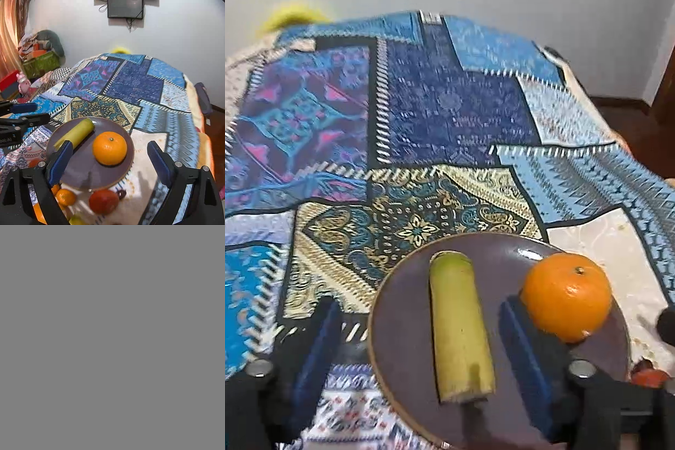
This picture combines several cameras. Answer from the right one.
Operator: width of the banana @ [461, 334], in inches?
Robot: Something like 1.3 inches.
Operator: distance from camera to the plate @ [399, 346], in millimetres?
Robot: The depth is 211 millimetres.
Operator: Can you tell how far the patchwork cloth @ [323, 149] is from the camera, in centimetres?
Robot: 36.0 centimetres.
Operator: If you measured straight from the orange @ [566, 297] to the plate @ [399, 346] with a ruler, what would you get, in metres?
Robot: Looks like 0.116 metres.
